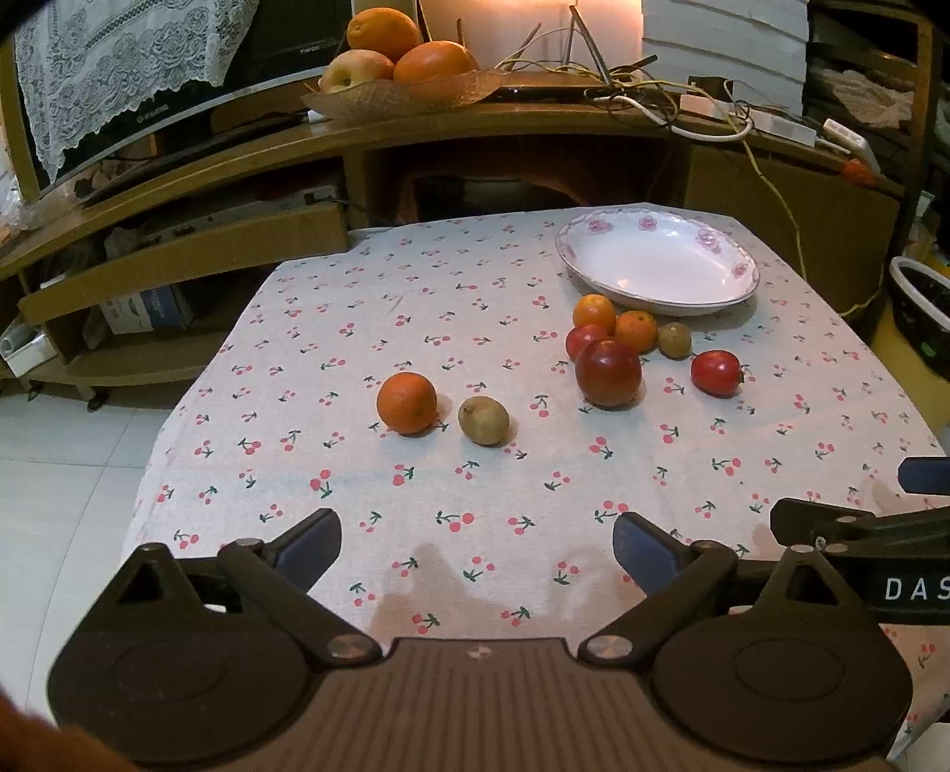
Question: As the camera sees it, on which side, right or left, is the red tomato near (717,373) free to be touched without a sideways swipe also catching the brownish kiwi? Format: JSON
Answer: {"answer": "right"}

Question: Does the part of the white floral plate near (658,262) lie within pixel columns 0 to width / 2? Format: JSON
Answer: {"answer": "no"}

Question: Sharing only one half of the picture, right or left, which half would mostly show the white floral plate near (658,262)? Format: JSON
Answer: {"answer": "right"}

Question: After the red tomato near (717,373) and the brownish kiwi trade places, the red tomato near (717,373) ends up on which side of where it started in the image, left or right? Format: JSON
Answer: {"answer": "left"}

